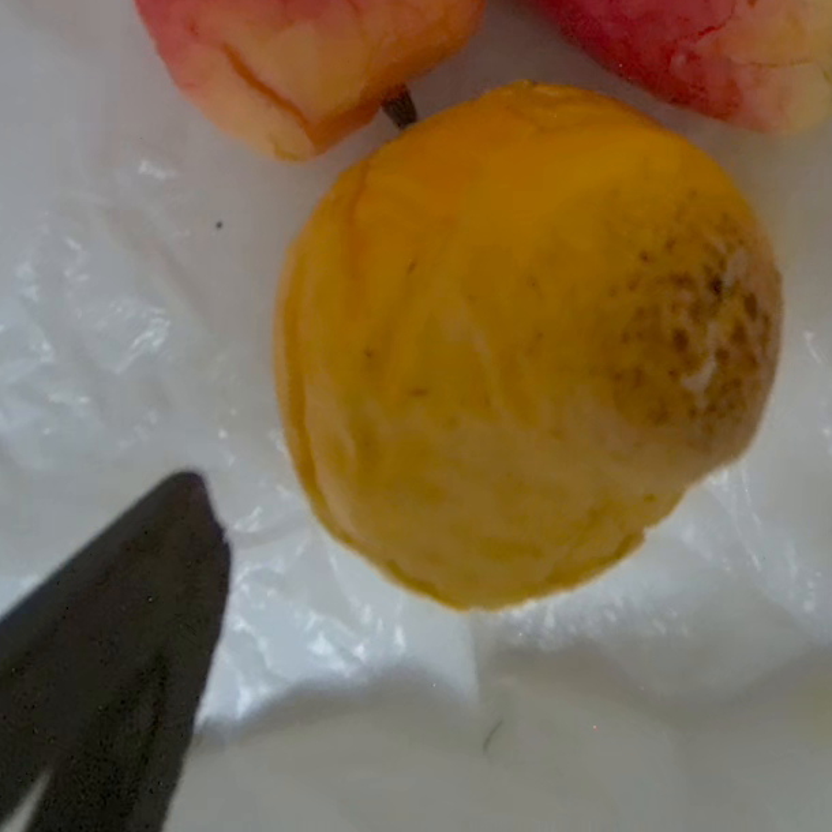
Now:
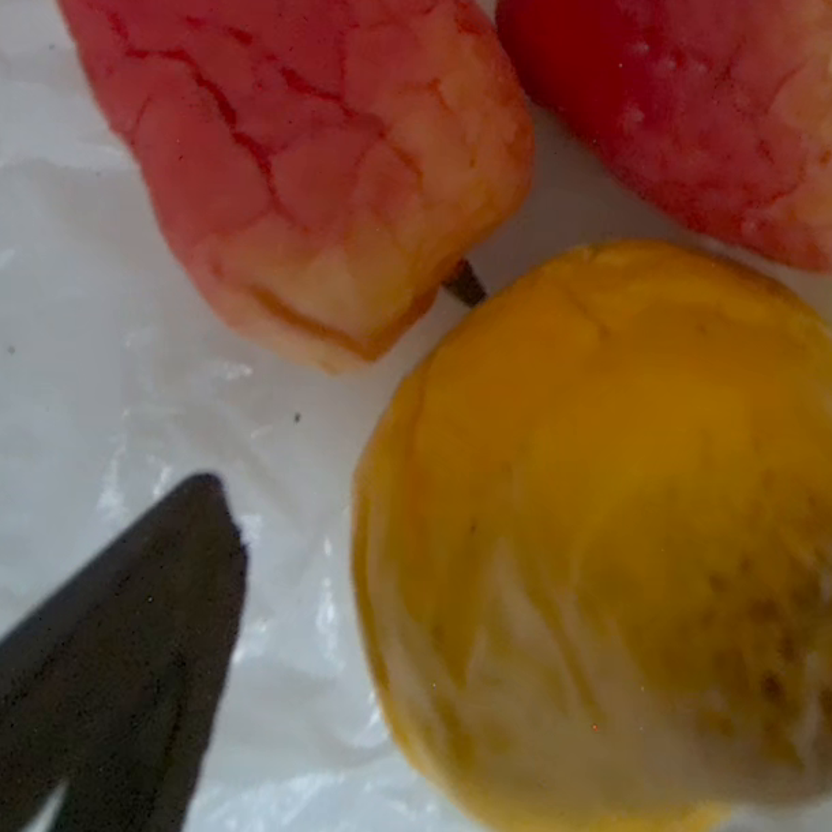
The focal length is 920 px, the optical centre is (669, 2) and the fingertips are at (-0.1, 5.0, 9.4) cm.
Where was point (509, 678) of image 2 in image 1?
[434, 385]
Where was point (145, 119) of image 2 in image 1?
out of view
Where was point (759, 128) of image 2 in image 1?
out of view
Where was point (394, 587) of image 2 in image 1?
[326, 328]
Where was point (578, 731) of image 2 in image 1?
[494, 425]
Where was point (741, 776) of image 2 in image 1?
[643, 426]
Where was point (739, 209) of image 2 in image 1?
[673, 42]
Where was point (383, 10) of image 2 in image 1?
out of view
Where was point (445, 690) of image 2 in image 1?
[366, 411]
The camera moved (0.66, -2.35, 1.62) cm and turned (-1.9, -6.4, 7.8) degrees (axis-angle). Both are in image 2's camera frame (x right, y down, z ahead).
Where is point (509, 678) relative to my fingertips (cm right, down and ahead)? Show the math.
Same point in image 1: (434, 385)
Lens distortion: small
Without the rotation = (434, 385) rotated by (1.9, 6.4, -7.8) degrees = (593, 363)
Parallax in y = 363 − 678 = -315 px
Pixels from centre = 363 − 2 = 361 px
Depth = (focal length × move down − pixels from centre × move ahead) ÷ parallax = (920 × (-2.35) − 361 × 1.62) ÷ (-315) = (-2162 − 584.82) ÷ (-315) = -2746.82 ÷ (-315) = 8.7 cm
Right of the camera ≈ -1.5 cm
Down from the camera ≈ 6.0 cm
Offset = (right, down, depth) − fingertips = (-1.5, 6.0, 8.7) − (-0.1, 5.0, 9.4) = (-1.4, 1.0, -0.7) cm
If I closed now, would that point be between the fingertips? yes
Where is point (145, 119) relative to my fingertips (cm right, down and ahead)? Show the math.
Same point in image 1: out of view, so can't triangulate
Estimated depth ≈ 11.2 cm
Right of the camera = (x − centre x) × depth ÷ focal length = (145 − 669) × 11.2 ÷ 920 = -6.4 cm
Down from the camera = (y − centre y) × depth ÷ focal length = (119 − 2) × 11.2 ÷ 920 = 1.4 cm
Offset = (right, down, depth) − fingertips = (-6.4, 1.4, 11.2) − (-0.1, 5.0, 9.4) = (-6.3, -3.6, 1.8) cm
If I closed now, would that point be between the fingertips? no
